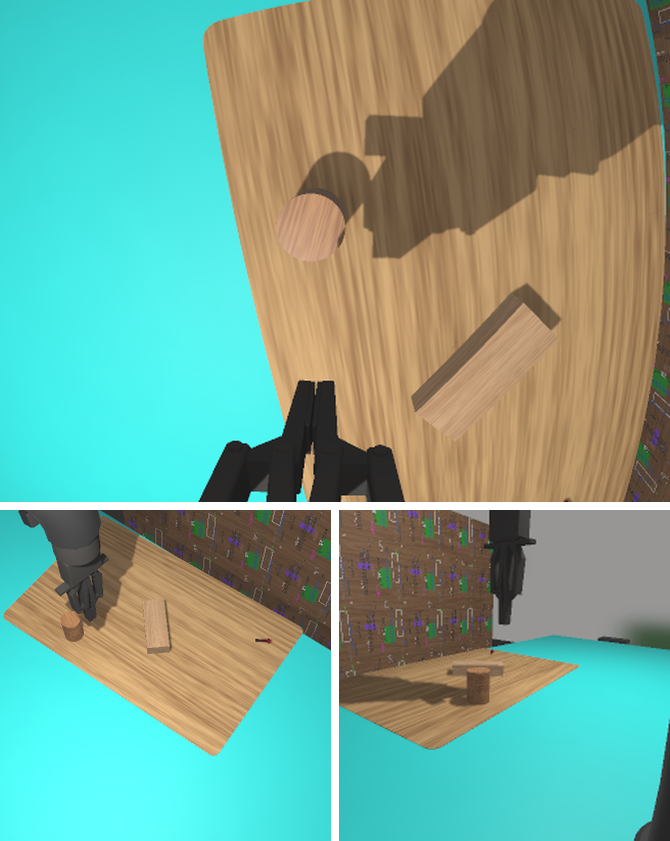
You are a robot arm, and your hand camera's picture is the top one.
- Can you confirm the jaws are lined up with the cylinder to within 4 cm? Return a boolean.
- false
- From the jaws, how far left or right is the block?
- 10.3 cm to the right
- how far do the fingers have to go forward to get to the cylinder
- 6.5 cm
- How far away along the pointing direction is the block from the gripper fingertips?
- 9.1 cm
